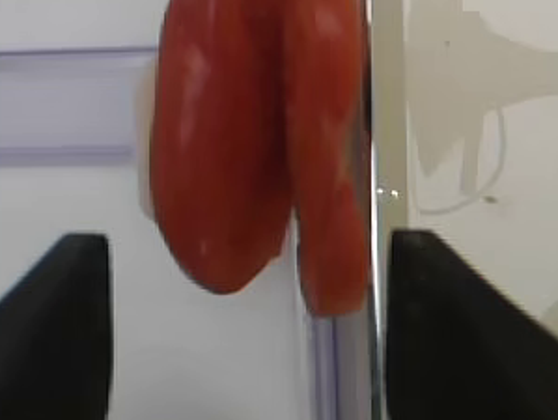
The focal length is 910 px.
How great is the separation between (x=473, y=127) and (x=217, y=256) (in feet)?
0.277

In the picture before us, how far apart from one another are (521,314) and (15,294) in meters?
0.053

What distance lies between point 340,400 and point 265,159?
89 millimetres

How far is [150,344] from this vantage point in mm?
280

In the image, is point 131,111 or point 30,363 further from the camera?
point 131,111

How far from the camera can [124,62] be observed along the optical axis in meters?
0.256

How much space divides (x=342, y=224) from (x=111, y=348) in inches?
3.34

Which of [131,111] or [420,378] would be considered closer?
[420,378]

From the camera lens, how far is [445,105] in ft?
0.809

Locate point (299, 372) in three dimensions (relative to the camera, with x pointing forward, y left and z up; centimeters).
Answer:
(27.5, -0.6, -4.7)

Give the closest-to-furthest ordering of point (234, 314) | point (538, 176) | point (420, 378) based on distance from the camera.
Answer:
point (420, 378), point (538, 176), point (234, 314)

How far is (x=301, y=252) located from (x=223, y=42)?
0.051 m

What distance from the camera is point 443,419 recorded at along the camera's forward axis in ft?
0.319

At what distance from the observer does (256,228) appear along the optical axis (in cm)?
22.1

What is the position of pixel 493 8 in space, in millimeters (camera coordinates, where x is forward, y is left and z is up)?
(238, -56, 53)

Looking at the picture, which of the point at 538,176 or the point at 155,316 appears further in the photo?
the point at 155,316

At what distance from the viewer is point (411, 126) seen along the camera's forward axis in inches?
9.81

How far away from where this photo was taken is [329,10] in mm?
181

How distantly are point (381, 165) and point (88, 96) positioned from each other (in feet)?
0.282

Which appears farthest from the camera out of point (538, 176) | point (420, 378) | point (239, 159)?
point (538, 176)

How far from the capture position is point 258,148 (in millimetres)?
212

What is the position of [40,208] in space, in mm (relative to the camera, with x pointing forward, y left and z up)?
(273, 71, 1)

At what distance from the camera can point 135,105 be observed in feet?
0.848
